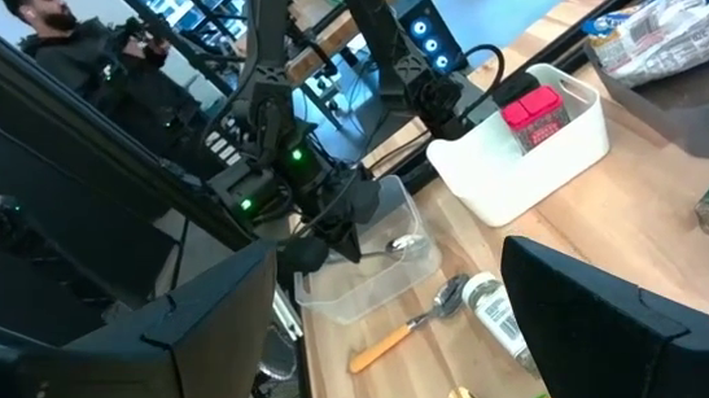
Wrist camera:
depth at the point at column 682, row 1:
17.5 in
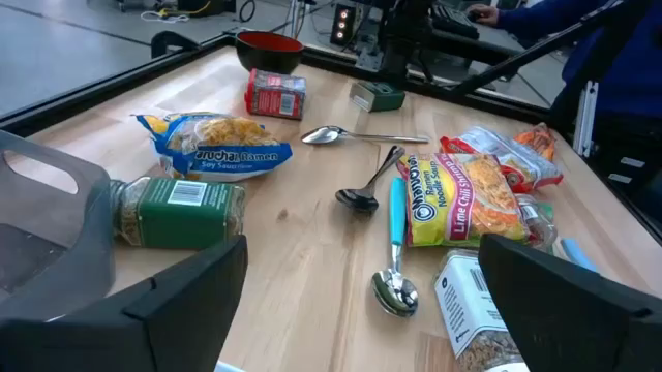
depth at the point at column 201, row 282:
3.1 in
